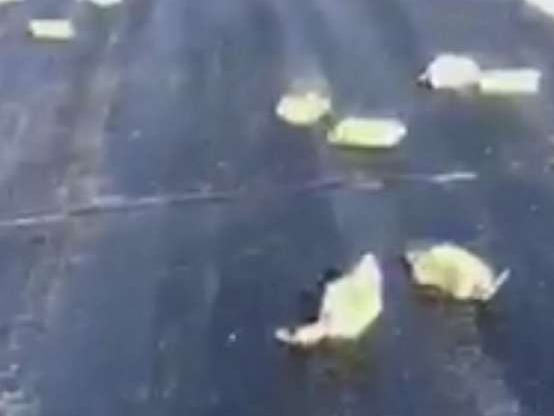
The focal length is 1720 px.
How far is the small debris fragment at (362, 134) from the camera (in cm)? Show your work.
Edge pixels: (327, 131), (406, 134)
Actual size: about 33.7 cm
Apparent size = sqrt((406 - 327)^2 + (134 - 131)^2) = 79 px
Depth = focal length * actual size / apparent size = 1720 * 33.7 / 79 = 733.7 cm
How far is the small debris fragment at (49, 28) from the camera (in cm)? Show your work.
Edge pixels: (27, 30), (75, 30)
Actual size: about 27.7 cm
Apparent size = 75 - 27 = 48 px
Depth = focal length * actual size / apparent size = 1720 * 27.7 / 48 = 992.6 cm
